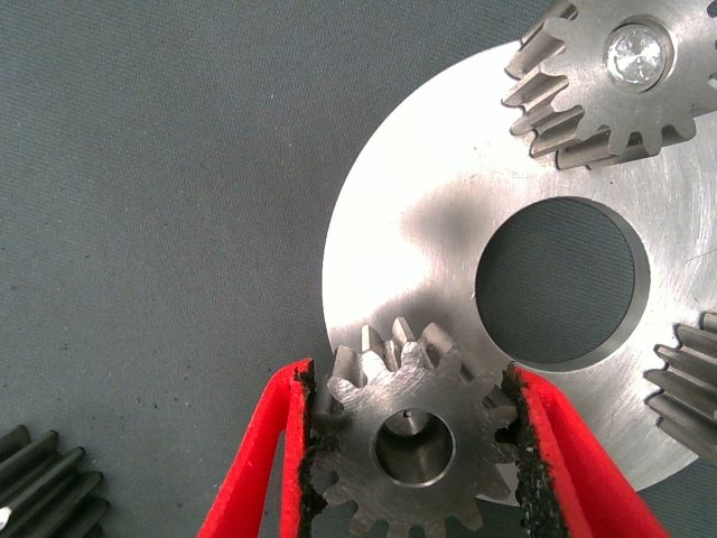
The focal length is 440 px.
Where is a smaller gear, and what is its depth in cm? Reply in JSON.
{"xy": [409, 437], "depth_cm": 8.9}
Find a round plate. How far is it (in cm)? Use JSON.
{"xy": [404, 242], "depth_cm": 12.2}
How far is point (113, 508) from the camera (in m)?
0.140
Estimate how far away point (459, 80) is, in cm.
11.7
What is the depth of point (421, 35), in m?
0.123
